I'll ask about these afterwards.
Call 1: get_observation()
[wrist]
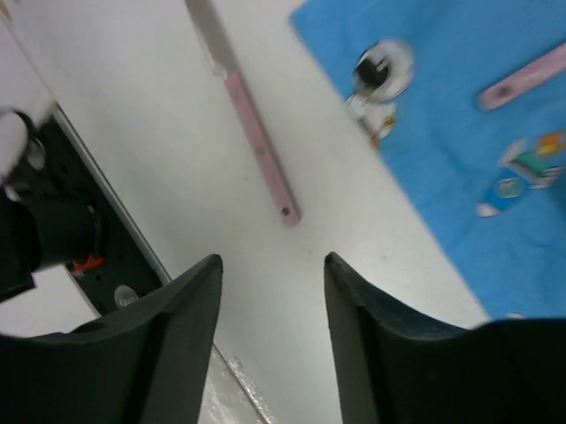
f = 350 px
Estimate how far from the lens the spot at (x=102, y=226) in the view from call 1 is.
I'd say 308 millimeters.
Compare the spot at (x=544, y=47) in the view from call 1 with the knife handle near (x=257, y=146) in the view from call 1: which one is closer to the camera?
That's the spot at (x=544, y=47) in the view from call 1.
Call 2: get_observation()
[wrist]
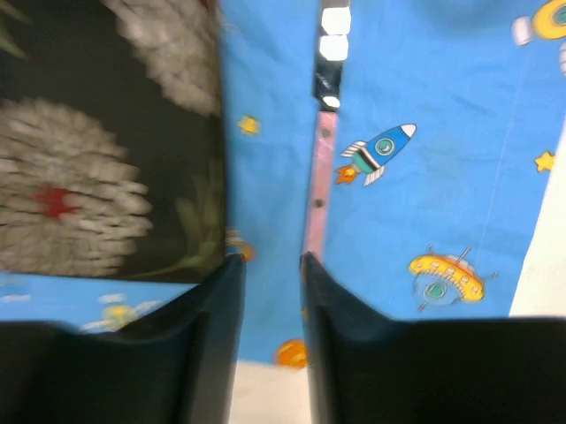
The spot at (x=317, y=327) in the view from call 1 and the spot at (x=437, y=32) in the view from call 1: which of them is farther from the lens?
Probably the spot at (x=317, y=327) in the view from call 1.
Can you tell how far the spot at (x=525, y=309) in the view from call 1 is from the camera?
203 millimeters from the camera.
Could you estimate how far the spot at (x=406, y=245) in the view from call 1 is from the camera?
Its depth is about 223 millimeters.
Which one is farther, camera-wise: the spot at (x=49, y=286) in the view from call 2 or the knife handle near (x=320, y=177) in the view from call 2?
The spot at (x=49, y=286) in the view from call 2 is more distant.
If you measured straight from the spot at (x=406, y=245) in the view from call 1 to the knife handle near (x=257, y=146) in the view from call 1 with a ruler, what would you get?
Best guess: 121 millimeters.
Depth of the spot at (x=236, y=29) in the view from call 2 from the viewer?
Roughly 214 millimeters from the viewpoint.
